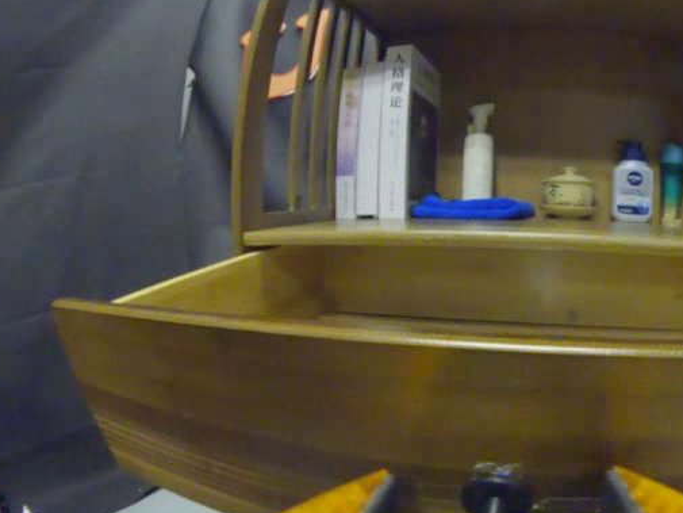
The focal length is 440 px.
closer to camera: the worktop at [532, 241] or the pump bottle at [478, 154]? Going with the worktop.
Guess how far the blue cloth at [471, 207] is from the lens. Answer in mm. 540 millimeters or so.
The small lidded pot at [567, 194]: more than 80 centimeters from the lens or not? no
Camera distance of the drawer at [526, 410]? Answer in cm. Roughly 11.8 centimeters from the viewpoint.
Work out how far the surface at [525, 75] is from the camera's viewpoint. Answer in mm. Roughly 604 millimeters from the viewpoint.
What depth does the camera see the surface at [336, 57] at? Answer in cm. I'd say 59.2 centimeters.
